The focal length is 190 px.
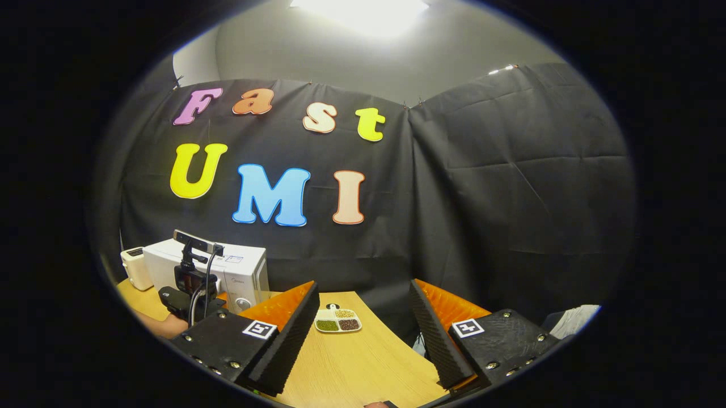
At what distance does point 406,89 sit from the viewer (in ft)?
4.413

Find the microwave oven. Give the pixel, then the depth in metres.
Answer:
[237,269], 0.368 metres

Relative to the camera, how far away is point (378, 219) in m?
0.940

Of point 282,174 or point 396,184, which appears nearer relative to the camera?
point 282,174

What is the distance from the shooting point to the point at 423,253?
85.1 cm

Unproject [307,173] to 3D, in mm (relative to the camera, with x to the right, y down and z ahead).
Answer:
(-275, -183, 819)

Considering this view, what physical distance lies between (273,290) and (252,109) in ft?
3.431

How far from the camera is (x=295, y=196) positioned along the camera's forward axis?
31.08 inches

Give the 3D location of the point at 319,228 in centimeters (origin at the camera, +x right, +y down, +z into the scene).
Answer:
(-21.1, 10.8, 82.3)

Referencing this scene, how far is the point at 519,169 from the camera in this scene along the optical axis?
0.516 m

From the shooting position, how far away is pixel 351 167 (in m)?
0.913

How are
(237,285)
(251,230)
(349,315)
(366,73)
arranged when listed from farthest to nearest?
(366,73), (251,230), (349,315), (237,285)

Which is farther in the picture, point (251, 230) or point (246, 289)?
point (251, 230)

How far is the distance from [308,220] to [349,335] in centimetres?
57.3

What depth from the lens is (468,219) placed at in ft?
2.332

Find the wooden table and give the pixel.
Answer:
[363, 368]

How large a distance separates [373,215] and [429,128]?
0.673 meters

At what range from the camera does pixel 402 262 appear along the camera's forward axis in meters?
0.926

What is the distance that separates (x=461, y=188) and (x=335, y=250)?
2.214 feet
